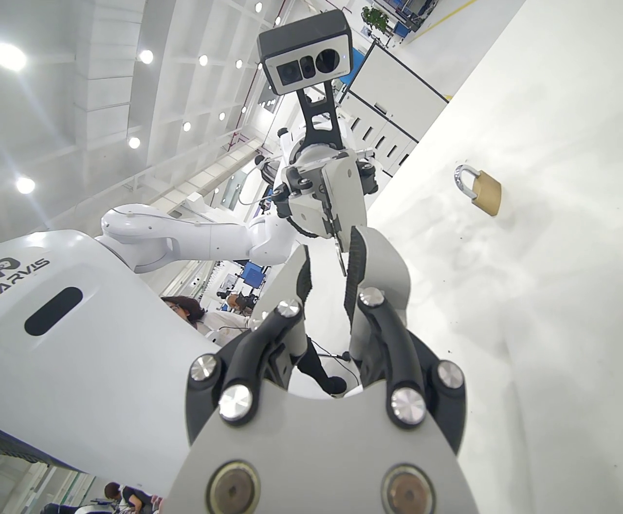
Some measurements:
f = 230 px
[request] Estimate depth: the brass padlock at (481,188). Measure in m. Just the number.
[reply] 0.252
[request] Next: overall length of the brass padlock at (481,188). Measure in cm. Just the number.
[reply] 6.3
